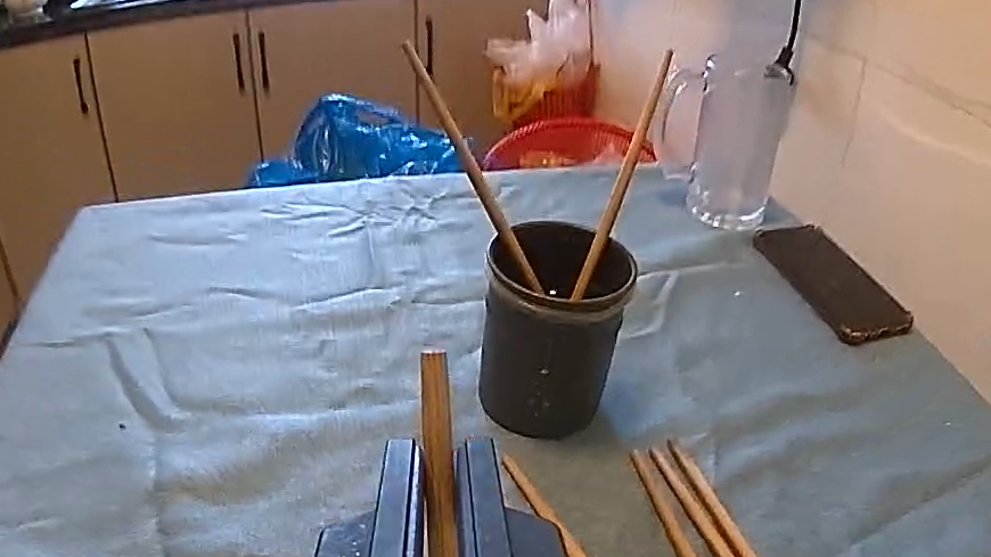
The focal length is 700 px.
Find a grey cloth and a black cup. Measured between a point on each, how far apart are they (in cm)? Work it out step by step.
Grey cloth: at (203, 385), depth ≈ 43.0 cm
Black cup: at (545, 365), depth ≈ 36.9 cm
Offset across the image ≈ 20.9 cm
Depth offset = 43.0 - 36.9 = 6.1 cm
Distance = sqrt(offset across the image^2 + depth offset^2) = sqrt(20.9^2 + 6.1^2) = 21.8 cm
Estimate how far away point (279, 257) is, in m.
0.57
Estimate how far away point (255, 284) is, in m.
0.53
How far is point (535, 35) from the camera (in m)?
1.30
